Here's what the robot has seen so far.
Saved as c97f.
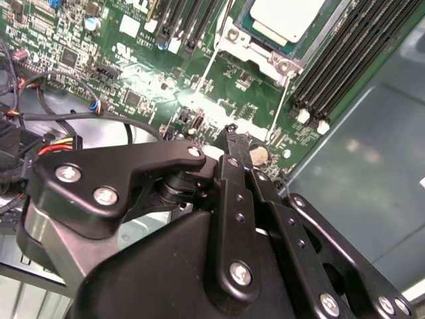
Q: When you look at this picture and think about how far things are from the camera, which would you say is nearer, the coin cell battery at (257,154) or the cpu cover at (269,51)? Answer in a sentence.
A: The cpu cover is closer.
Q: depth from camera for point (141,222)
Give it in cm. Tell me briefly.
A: Maybe 18.9 cm.
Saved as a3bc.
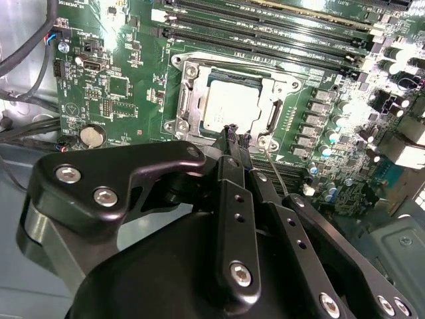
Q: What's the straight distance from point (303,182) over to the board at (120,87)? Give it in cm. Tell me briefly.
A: Just about 18.0 cm.
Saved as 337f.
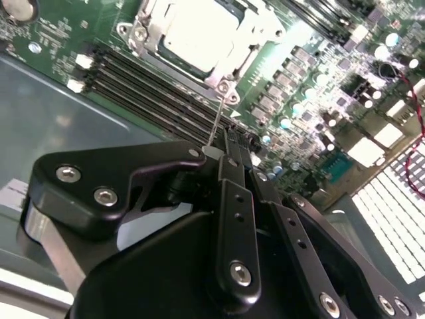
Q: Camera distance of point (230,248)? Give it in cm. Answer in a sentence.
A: It's 7.0 cm away.
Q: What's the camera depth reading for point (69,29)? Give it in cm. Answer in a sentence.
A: It's roughly 18.7 cm from the lens.
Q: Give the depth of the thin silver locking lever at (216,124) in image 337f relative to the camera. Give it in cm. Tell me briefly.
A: Roughly 21.7 cm from the viewpoint.
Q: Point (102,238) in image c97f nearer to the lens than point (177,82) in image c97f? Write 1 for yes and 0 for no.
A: 1
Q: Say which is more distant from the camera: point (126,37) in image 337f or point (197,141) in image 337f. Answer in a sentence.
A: I'd go with point (197,141) in image 337f.
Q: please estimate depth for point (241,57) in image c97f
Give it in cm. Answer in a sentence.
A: That's 19.5 cm.
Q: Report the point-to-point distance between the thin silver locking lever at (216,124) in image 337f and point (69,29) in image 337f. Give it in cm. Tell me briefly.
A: About 12.7 cm.
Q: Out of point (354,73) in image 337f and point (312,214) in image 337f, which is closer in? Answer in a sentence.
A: Point (312,214) in image 337f is closest.
